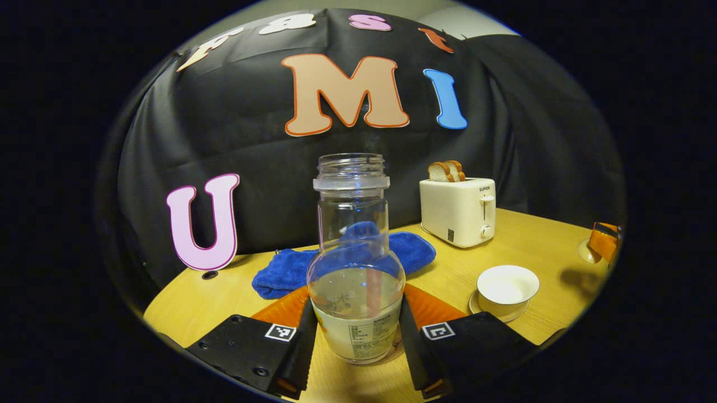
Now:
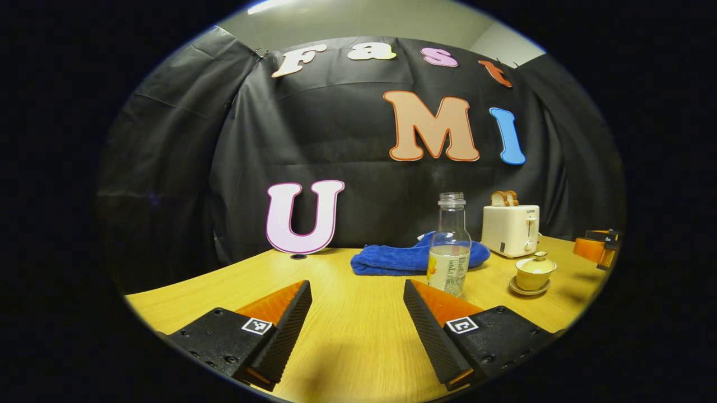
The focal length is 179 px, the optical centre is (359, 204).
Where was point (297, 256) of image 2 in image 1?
[209, 274]
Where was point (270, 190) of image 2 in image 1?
[168, 199]
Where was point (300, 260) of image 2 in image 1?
[211, 280]
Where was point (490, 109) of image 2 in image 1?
[425, 71]
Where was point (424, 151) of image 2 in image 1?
[333, 120]
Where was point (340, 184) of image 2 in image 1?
[235, 178]
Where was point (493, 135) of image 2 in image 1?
[426, 96]
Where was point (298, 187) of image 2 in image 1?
[192, 190]
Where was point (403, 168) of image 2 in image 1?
[307, 145]
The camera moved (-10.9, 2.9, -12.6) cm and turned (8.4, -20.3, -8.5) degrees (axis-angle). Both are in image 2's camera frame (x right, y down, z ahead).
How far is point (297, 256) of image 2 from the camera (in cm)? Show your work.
Match in image 1: (209, 274)
Lens distortion: too large to triangulate
Estimated depth: about 55.4 cm
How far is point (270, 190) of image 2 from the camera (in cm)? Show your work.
Match in image 1: (168, 199)
Lens distortion: too large to triangulate
Estimated depth: about 66.7 cm
